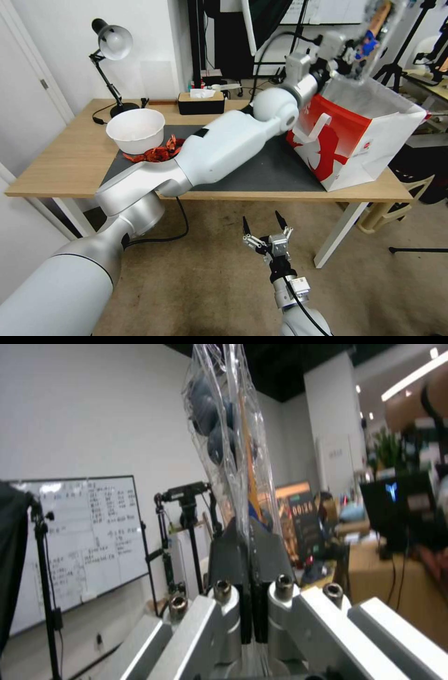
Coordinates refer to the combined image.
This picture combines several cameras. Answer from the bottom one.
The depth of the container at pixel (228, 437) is 14 centimeters.
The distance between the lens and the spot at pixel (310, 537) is 129 centimeters.
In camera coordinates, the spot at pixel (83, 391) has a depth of 205 centimeters.
